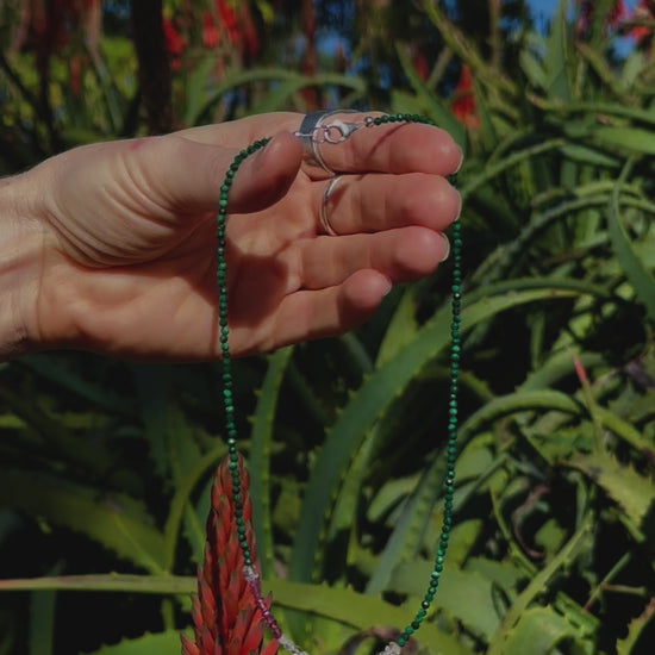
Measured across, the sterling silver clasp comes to 0.007 metres.
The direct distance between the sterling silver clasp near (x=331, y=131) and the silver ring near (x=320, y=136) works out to 0.005 metres.
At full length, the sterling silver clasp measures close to 0.023 metres.
